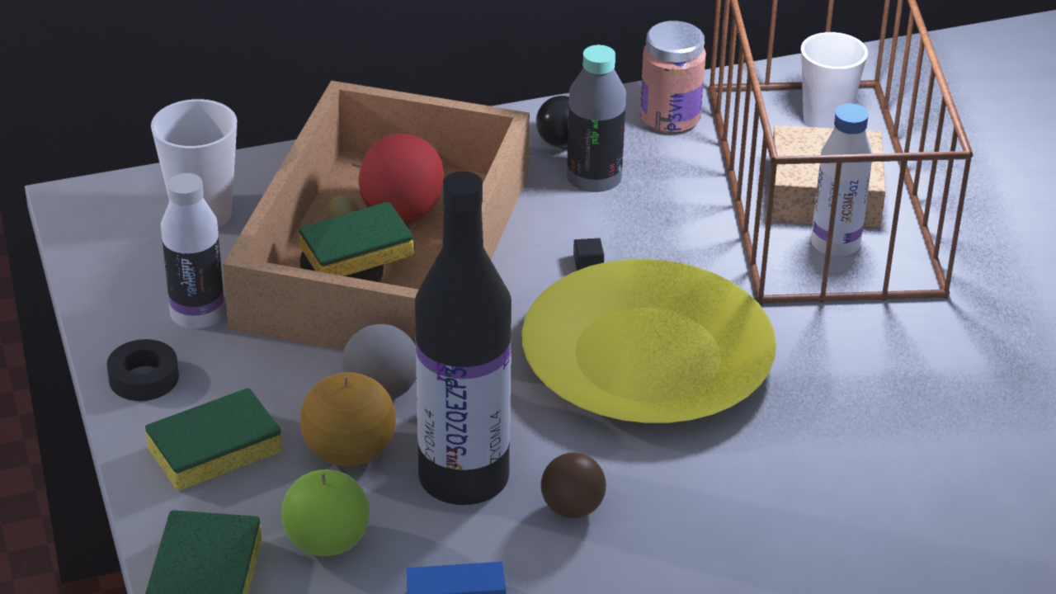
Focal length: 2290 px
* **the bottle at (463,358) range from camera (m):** 1.79
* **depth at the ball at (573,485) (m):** 1.84
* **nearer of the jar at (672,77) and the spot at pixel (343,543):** spot at pixel (343,543)
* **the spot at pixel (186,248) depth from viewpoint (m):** 2.00
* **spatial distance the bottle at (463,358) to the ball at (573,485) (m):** 0.15
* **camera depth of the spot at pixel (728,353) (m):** 2.03
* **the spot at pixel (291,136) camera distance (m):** 2.72
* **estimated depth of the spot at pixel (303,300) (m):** 2.01
